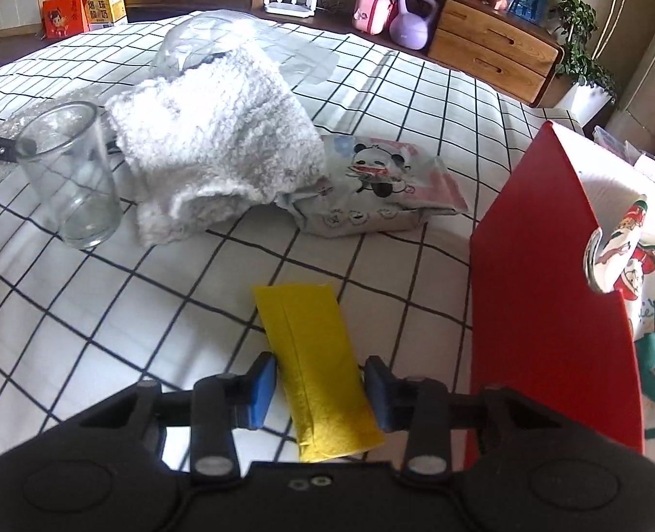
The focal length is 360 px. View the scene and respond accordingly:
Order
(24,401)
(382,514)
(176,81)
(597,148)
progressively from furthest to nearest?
1. (176,81)
2. (597,148)
3. (24,401)
4. (382,514)

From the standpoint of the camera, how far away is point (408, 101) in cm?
35.6

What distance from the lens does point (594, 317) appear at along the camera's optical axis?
0.334 feet

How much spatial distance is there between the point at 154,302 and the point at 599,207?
0.284 meters

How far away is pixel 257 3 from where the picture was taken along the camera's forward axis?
4.471 ft

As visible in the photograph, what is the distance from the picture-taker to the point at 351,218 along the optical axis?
21.9cm

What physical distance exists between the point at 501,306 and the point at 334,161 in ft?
0.473

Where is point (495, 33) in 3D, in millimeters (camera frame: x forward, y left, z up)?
(1104, -667, 927)

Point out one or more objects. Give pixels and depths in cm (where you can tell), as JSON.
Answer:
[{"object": "folded yellow felt cloth", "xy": [319, 360], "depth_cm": 14.3}, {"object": "red box", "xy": [548, 285], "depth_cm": 13.8}, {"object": "panda-print cloth pouch", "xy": [379, 184], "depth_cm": 23.3}, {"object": "fluffy white towel", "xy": [213, 140], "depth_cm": 21.7}, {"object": "clear drinking glass", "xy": [67, 174]}]

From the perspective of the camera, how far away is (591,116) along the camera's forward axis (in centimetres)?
120.4

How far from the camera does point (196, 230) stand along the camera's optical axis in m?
0.208

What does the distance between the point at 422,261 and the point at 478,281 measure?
38mm

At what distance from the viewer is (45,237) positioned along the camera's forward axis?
19.0cm

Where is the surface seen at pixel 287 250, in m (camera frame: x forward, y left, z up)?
(0.214, 0.023, 0.009)

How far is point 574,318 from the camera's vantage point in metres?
0.114

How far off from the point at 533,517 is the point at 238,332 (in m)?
0.161

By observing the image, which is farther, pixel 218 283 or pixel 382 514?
pixel 218 283

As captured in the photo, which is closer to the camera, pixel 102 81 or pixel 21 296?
pixel 21 296
